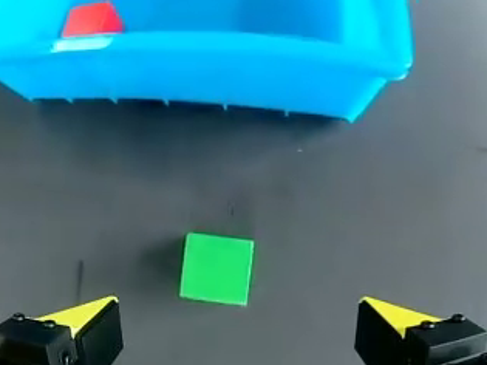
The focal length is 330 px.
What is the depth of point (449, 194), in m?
0.171
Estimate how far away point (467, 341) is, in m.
0.063
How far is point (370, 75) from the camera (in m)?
0.116
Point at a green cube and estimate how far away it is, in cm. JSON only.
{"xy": [215, 266], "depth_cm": 14.0}
